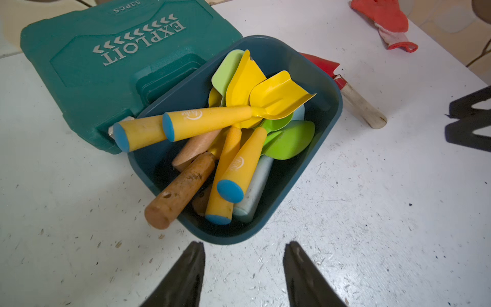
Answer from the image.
Horizontal and vertical move so the jaws point at the storage box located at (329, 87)?
(A) left: 0.11 m and down: 0.06 m
(B) left: 0.11 m and up: 0.06 m
(C) right: 0.11 m and up: 0.06 m
(D) right: 0.11 m and down: 0.06 m
Answer: C
Point the gripper at the yellow shovel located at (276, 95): going by the camera picture, up or down?
(A) down
(B) up
Answer: B
Looking down the gripper's axis, how far ahead of the tips is the yellow shovel?
(A) 0.58 m
(B) 0.28 m
(C) 0.40 m
(D) 0.20 m
Answer: D
gripper pushed 0.23 m where it points... still short of the storage box?
(A) No
(B) Yes
Answer: A
Do I correct left or right to get aligned with the yellow shovel?
(A) left
(B) right
Answer: B
